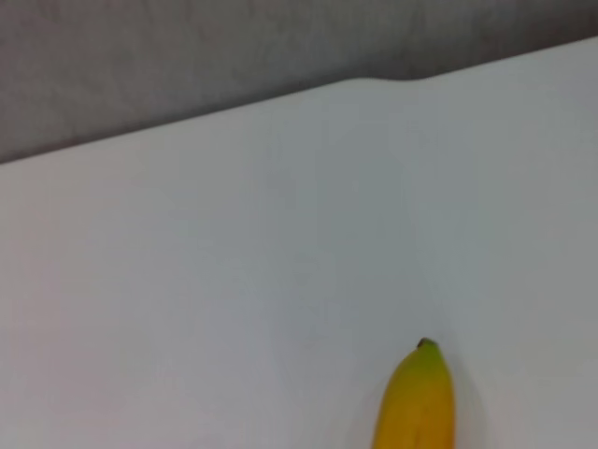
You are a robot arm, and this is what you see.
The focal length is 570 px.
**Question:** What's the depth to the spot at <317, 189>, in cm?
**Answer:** around 37.9 centimeters

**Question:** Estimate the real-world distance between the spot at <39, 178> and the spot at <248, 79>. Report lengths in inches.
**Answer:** around 7.0 inches

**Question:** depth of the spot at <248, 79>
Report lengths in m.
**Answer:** around 0.455 meters

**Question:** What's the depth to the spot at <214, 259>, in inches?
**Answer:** around 14.0 inches

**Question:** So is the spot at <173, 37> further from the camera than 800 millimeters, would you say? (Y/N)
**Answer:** N

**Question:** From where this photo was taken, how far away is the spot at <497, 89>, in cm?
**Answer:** around 41.1 centimeters

